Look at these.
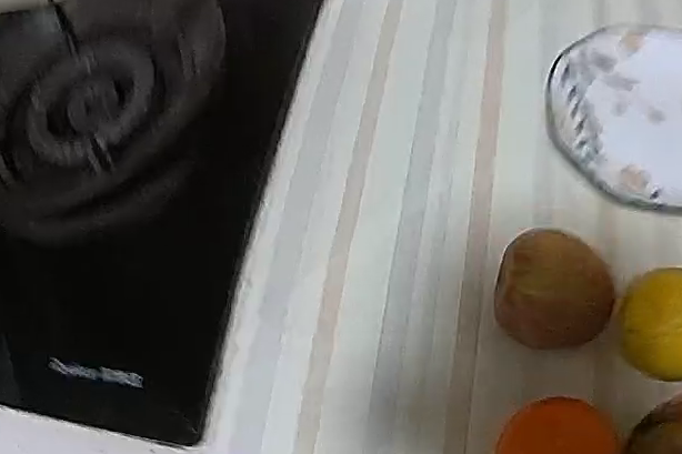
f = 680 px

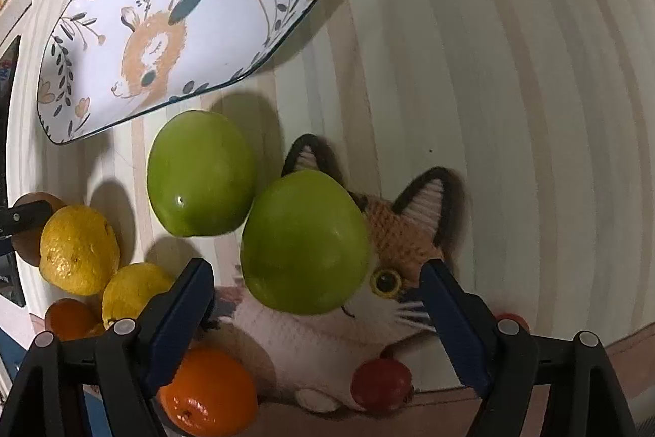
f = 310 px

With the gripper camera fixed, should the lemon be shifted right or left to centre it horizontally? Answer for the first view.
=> left
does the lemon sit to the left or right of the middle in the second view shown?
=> left
